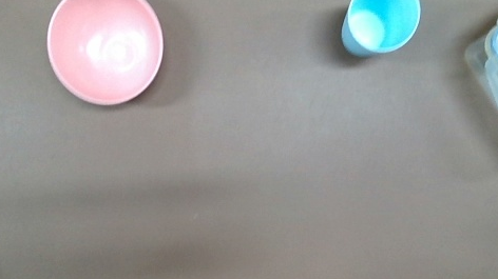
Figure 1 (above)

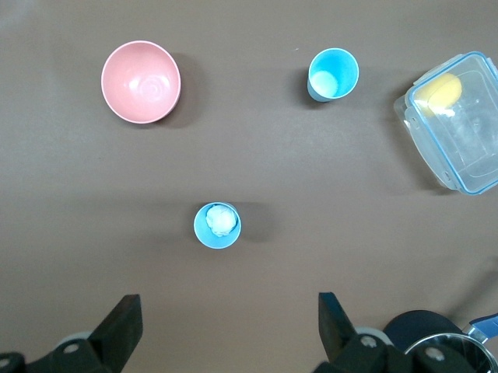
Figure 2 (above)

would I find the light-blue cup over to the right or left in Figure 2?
right
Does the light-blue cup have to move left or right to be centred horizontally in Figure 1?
left
